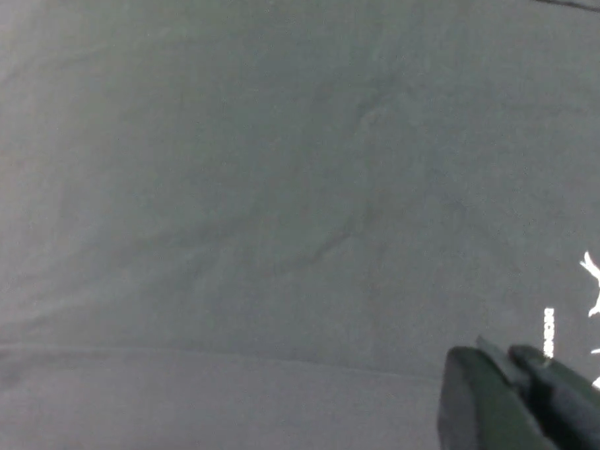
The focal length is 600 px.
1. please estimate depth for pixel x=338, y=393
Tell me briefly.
It's 303 millimetres away.
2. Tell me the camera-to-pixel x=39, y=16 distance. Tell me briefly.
357 millimetres from the camera.
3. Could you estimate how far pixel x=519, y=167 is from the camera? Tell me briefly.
Its depth is about 325 millimetres.
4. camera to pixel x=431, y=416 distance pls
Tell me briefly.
Roughly 299 millimetres from the viewpoint.
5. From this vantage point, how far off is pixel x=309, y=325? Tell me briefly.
312 millimetres, roughly.
